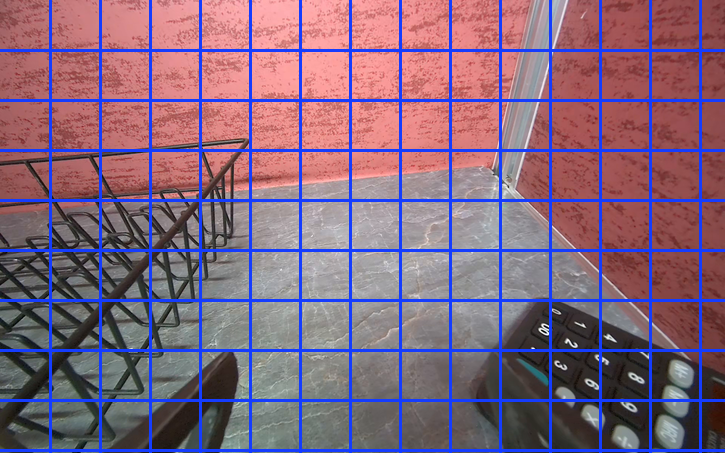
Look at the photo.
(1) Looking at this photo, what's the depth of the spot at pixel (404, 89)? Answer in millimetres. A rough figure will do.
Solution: 405 millimeters
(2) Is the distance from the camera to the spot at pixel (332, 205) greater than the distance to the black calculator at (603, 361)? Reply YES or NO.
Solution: YES
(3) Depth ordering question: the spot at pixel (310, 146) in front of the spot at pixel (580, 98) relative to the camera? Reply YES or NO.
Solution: NO
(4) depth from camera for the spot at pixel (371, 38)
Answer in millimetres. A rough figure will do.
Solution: 365 millimeters
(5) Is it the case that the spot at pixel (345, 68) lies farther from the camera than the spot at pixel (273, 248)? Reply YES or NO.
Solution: YES
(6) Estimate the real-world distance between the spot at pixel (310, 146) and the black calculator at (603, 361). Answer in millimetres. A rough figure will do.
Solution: 429 millimeters
